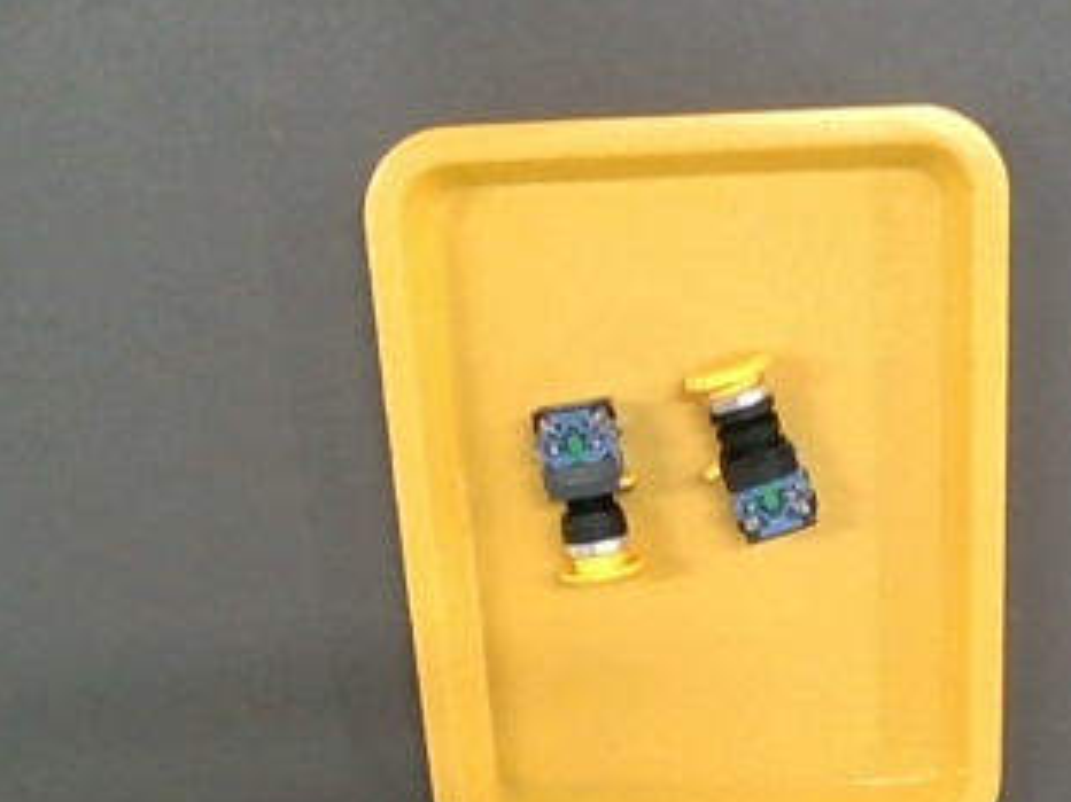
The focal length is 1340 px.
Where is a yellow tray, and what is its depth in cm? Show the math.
Pixel: (783, 700)
Endpoints: (396, 497), (1002, 476)
Apparent size = √((1002 − 396)² + (497 − 476)²) = 606 px
Real size ≈ 26.4 cm
Distance = focal length × real size / apparent size = 1340 × 26.4 / 606 = 58.4 cm
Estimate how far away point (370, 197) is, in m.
0.546
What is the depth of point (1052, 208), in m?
0.568
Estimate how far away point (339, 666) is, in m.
0.642
